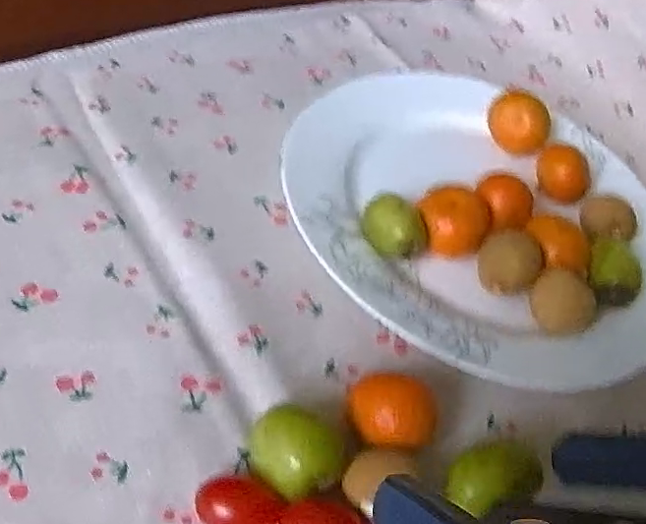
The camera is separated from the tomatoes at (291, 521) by 0.214 metres.
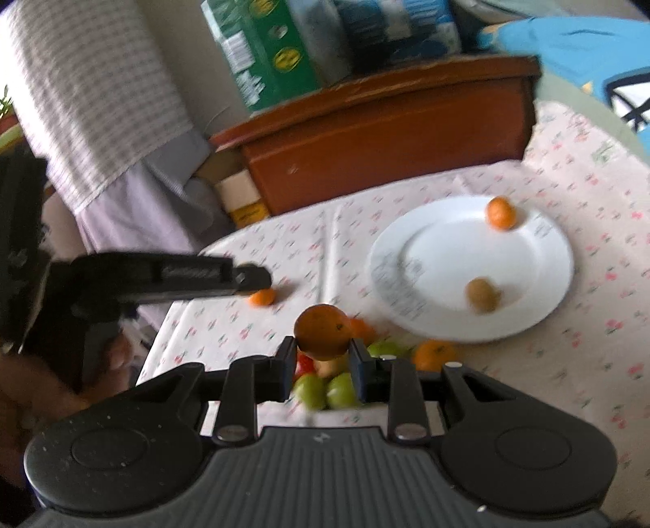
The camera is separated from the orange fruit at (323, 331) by 0.139 metres.
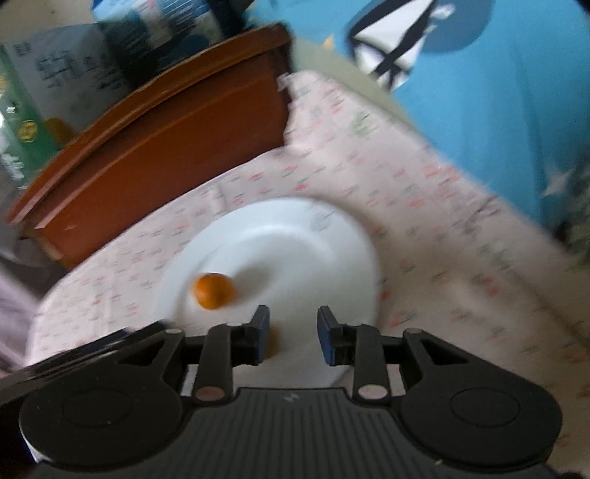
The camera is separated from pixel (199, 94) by 0.289 metres.
